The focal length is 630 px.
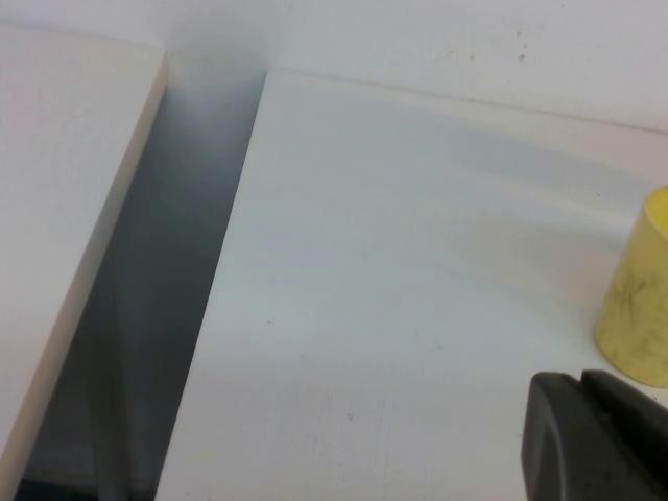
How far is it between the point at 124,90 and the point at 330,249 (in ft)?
0.848

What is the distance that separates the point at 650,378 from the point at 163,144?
51.9cm

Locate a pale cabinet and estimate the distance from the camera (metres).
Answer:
(63,209), 0.400 metres

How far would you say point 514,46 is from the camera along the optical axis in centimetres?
57.6

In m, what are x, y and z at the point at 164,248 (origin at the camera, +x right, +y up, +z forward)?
(-0.200, 0.012, 0.762)

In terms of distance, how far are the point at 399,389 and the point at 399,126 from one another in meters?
0.295

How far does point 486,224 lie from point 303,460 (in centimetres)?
23.8

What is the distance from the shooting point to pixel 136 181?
0.703 meters

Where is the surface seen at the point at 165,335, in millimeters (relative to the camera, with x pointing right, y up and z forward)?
(-222, -104, 852)

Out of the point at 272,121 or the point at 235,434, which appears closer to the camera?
the point at 235,434

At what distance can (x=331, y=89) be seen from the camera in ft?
1.949

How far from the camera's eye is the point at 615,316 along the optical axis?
0.342 m

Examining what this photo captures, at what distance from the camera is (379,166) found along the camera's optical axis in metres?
0.495

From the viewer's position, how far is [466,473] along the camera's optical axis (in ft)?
0.955

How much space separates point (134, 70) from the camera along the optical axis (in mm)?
568

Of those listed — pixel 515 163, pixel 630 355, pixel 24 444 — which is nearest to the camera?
pixel 24 444

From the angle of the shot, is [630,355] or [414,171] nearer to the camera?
[630,355]

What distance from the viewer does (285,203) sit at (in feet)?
1.437
